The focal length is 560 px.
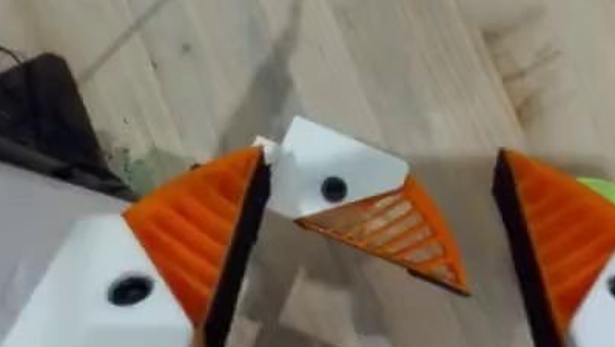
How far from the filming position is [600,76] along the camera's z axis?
1.183 ft

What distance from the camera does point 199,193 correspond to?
0.507ft

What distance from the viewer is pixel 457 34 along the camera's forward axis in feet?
1.25

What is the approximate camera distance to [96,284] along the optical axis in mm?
123

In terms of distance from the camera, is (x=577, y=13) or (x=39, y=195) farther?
(x=577, y=13)

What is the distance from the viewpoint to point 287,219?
1.326 feet

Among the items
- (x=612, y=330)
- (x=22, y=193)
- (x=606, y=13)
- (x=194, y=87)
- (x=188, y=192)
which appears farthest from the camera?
(x=194, y=87)

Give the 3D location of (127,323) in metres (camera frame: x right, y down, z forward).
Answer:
(-0.034, 0.028, 0.113)

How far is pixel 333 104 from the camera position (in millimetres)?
399

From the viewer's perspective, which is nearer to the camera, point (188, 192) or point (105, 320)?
point (105, 320)

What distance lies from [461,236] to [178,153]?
21.1 cm

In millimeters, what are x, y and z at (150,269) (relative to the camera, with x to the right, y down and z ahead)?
(-33, 20, 125)

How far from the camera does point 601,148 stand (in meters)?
0.36

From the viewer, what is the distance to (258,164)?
6.75 inches

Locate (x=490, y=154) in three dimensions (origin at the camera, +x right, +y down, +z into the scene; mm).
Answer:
(126, -13, 376)

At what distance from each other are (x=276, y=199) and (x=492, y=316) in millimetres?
218

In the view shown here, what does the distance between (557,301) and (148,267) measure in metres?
0.09

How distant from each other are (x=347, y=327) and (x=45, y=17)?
0.32m

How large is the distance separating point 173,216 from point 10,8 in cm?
38.3

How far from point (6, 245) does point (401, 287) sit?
0.865 ft

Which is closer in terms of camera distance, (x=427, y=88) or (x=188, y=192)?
(x=188, y=192)

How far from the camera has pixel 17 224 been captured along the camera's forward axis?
186 millimetres

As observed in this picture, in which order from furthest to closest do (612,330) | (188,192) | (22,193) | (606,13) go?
(606,13) → (22,193) → (188,192) → (612,330)
